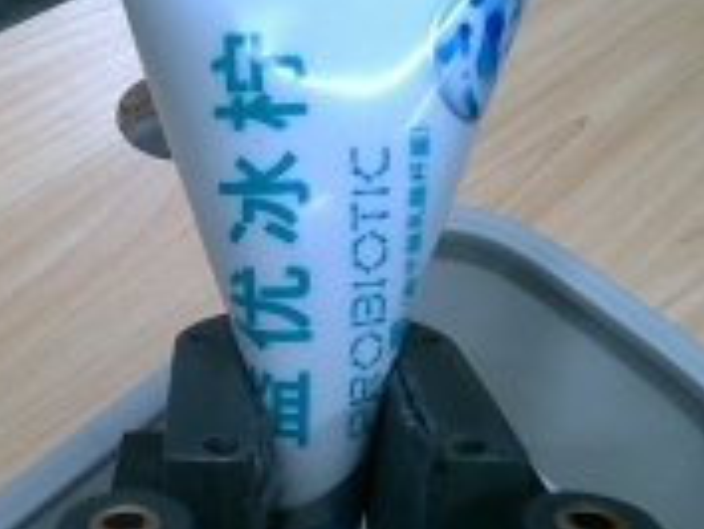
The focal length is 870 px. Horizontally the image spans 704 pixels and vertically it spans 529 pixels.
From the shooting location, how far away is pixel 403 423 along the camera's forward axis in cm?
8.5

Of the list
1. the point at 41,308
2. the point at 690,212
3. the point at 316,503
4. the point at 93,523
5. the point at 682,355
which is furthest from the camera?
the point at 690,212

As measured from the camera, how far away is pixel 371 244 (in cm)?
7.8

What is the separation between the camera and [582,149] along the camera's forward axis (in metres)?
0.330

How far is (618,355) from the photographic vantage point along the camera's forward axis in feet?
0.452

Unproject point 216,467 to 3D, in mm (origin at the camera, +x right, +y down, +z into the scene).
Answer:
(-12, 18, 74)

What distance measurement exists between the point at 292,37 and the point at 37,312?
0.210 m

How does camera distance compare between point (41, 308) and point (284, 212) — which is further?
point (41, 308)

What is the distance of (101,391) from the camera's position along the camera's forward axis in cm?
24.1

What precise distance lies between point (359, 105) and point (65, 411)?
191 millimetres

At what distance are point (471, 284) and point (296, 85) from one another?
0.277 feet

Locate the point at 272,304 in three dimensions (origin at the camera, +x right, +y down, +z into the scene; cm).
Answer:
(-0.8, 0.4, 8.0)

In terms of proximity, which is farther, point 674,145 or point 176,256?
point 674,145

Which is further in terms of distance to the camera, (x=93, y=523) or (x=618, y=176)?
(x=618, y=176)

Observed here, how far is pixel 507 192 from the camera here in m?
0.312

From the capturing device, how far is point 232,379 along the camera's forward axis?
8.7cm

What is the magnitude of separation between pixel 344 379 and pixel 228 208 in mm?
21

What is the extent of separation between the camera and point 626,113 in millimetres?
345

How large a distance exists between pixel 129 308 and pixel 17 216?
0.177 ft

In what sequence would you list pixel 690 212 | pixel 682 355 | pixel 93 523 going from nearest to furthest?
pixel 93 523, pixel 682 355, pixel 690 212

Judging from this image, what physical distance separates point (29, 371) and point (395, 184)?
197 mm

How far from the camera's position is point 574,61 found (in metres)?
0.362

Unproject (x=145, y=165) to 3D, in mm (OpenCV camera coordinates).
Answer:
(-73, -35, 298)
